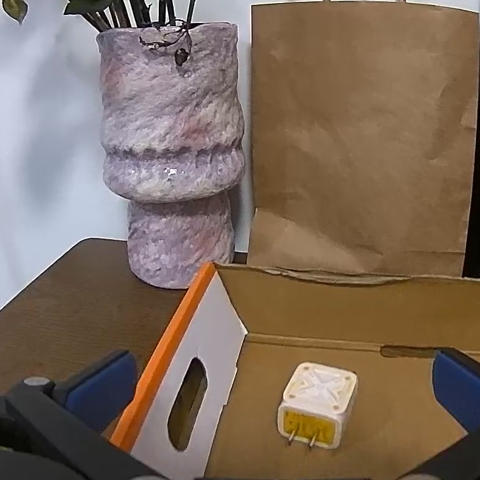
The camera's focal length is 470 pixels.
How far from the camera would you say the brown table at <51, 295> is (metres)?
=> 0.428 m.
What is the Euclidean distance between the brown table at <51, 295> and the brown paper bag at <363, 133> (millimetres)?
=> 343 mm.
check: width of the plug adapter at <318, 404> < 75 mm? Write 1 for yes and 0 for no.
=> 1
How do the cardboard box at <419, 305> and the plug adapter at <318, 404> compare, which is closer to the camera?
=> The plug adapter.
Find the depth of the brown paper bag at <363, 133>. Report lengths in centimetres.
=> 40.0 cm.
